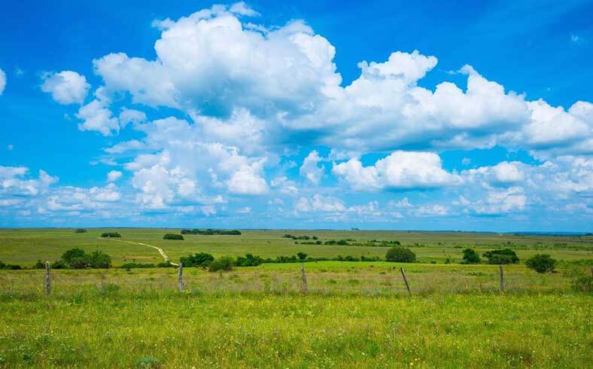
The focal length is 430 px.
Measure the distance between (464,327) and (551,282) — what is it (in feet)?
56.0

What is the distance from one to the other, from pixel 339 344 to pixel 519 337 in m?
5.62

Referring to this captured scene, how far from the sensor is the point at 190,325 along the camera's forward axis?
14719 millimetres

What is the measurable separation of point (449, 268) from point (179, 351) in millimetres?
61849

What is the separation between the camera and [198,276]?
42750 millimetres

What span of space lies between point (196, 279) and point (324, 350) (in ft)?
89.6

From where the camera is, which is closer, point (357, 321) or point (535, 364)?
point (535, 364)

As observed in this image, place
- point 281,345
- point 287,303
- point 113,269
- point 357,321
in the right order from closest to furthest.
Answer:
point 281,345 → point 357,321 → point 287,303 → point 113,269

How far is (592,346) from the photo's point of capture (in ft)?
39.3

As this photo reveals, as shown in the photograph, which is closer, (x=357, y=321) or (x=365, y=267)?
(x=357, y=321)

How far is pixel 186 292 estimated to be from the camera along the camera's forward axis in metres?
23.1

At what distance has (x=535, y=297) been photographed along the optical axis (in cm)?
2314

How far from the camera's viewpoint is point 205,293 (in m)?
23.5

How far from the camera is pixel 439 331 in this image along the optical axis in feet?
45.9

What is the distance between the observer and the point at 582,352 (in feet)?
36.9

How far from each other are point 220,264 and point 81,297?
1679 inches

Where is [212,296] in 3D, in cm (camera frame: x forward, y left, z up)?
(2269, 447, -595)

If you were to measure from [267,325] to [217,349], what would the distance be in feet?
10.9

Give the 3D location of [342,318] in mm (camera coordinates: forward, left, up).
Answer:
(16188, -1758, -5102)

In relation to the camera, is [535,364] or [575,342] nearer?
[535,364]

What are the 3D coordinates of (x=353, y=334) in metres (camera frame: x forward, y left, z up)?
(13.10, -1.75, -4.62)

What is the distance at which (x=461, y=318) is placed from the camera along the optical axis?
16.3 m

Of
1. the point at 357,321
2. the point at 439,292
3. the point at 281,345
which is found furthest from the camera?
the point at 439,292
